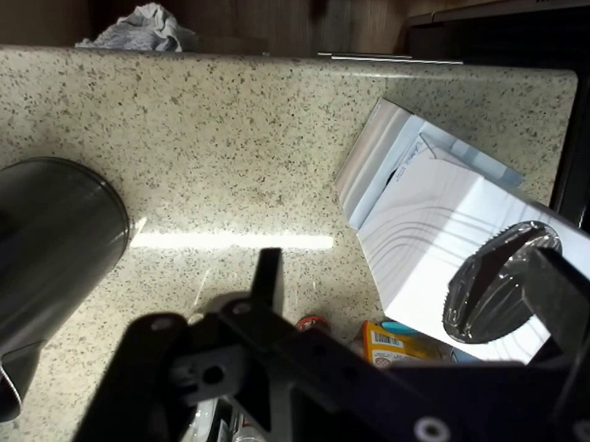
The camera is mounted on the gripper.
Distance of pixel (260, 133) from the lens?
0.506 m
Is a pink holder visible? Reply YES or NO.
NO
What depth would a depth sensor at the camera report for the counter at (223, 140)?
0.508 m
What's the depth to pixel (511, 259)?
0.279 m
